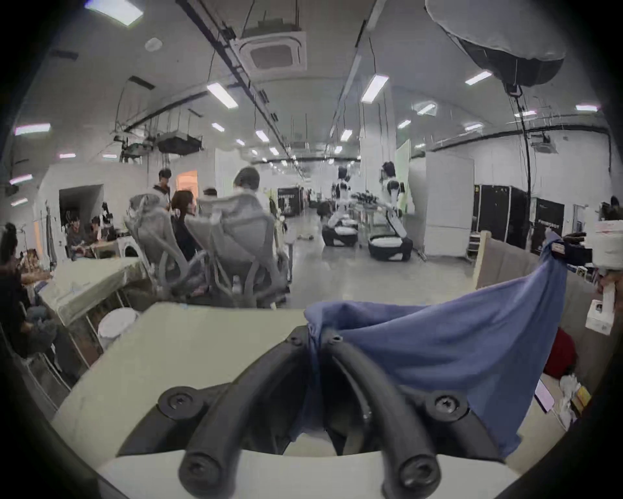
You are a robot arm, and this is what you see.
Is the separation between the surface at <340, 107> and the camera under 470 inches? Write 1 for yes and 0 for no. 1
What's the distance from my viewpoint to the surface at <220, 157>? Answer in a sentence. The surface at <220, 157> is at a depth of 5415 millimeters.
